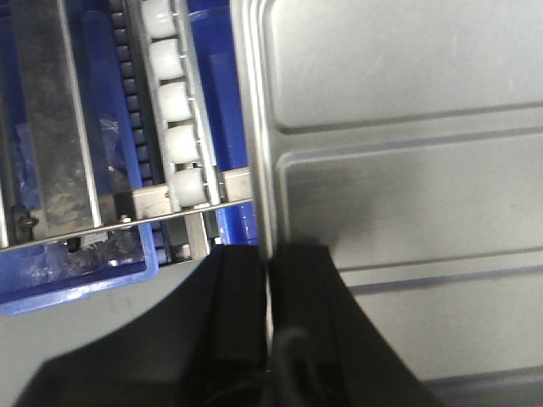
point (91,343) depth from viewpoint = 6.4cm
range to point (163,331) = 7.1cm
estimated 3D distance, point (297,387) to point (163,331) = 2.4cm
